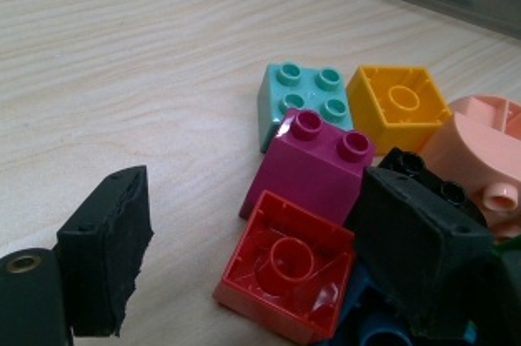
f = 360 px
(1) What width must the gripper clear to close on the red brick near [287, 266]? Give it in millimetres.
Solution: about 31 mm
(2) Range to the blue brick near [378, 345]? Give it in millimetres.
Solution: about 100 mm
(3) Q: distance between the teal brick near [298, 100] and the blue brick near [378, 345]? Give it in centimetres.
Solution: about 8.5 cm
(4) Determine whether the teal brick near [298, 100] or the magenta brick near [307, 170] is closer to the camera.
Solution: the magenta brick
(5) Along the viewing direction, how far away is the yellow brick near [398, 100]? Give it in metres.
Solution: about 0.148 m
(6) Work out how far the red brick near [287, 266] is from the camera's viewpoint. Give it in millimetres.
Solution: about 107 mm
